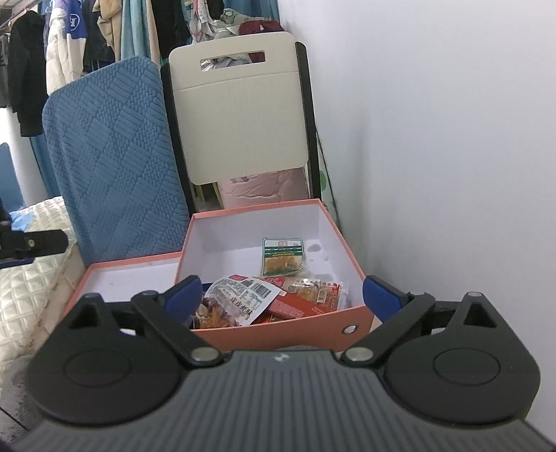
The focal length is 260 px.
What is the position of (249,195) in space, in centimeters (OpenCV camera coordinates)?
(-12.9, -14.1, 118.8)

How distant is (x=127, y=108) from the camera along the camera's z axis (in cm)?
44.3

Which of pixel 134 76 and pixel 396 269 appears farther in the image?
pixel 396 269

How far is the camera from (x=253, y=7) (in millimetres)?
1164

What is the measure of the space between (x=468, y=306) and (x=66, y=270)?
74.5 centimetres

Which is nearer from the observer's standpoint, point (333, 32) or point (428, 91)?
point (428, 91)

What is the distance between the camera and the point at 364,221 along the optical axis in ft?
2.722

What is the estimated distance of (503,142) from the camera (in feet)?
0.827

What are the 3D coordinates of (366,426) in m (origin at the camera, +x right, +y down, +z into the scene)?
(0.016, 0.037, 0.036)

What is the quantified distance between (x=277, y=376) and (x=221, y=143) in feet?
1.844

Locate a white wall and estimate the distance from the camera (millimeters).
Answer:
(456, 138), 349 millimeters

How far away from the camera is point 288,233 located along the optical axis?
62.3 cm

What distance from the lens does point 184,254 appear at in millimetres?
471

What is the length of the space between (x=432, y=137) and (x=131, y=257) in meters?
0.747

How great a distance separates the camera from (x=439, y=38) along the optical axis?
0.292 meters

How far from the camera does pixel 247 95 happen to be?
51.2cm

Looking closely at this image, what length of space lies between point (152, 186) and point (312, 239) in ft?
1.307

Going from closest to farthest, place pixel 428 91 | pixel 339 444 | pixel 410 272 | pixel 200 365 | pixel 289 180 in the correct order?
pixel 339 444 < pixel 200 365 < pixel 428 91 < pixel 410 272 < pixel 289 180
